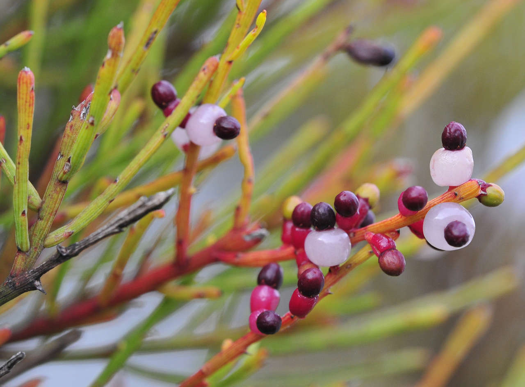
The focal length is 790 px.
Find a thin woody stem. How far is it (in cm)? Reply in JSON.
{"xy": [244, 161], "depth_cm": 9.1}
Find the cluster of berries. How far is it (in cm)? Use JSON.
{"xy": [325, 222], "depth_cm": 7.5}
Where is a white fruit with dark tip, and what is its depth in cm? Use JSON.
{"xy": [443, 221], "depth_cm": 7.1}
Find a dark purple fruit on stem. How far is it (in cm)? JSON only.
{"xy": [370, 53], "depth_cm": 9.9}
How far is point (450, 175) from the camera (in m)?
0.072
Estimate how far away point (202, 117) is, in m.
0.080
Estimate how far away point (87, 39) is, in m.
0.116
